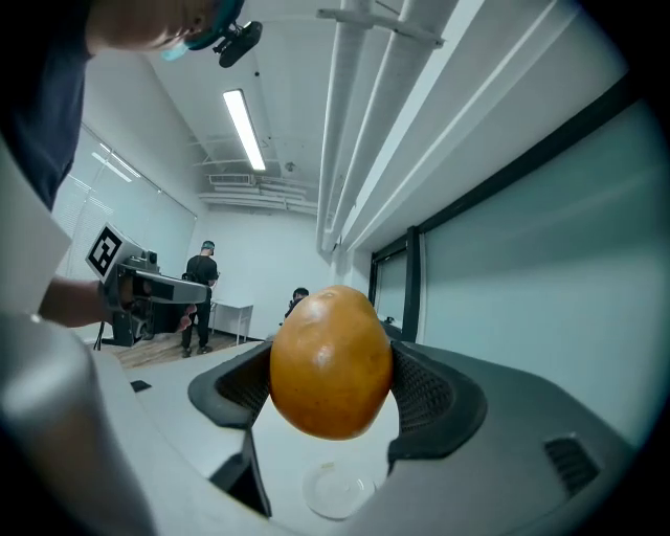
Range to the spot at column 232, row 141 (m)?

approx. 1.99 m

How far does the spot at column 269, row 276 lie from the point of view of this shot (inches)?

approx. 118 in

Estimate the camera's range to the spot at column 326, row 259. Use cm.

approx. 321 cm

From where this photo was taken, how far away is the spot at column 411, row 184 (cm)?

approx. 83 cm

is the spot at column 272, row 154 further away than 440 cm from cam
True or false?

false

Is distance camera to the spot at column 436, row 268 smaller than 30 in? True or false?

false

